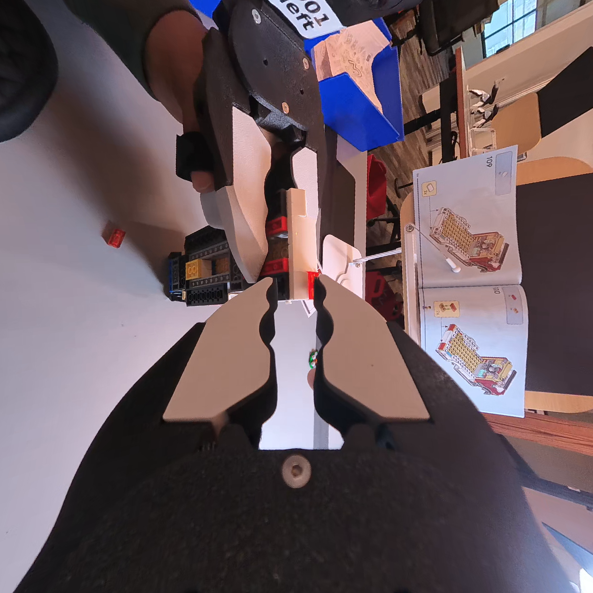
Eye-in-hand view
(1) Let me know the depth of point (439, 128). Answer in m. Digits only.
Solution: 4.434
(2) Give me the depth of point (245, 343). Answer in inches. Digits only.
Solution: 3.4
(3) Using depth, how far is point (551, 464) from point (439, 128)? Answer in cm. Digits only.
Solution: 531.0
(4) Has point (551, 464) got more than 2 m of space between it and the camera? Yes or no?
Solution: yes
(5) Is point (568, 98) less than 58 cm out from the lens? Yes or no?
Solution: no
